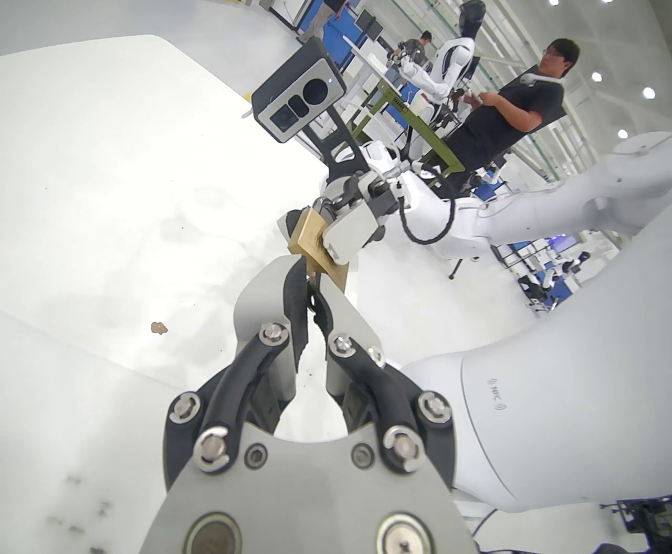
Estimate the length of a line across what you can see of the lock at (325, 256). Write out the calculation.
Actual size ≈ 4.3 cm
Endpoints: (296, 223), (346, 279)
Size in pixels = √((346 − 296)² + (279 − 223)²) = 75 px
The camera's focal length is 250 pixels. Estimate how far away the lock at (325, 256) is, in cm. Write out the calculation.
Distance = focal length × actual size ÷ size in pixels = 250 × 4.3 ÷ 75 = 14.3 cm
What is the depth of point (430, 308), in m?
2.186
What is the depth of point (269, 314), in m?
0.097
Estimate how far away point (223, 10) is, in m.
2.945
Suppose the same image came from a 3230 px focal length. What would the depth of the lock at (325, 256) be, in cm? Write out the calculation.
Distance = focal length × actual size ÷ size in pixels = 3230 × 4.3 ÷ 75 = 185.2 cm
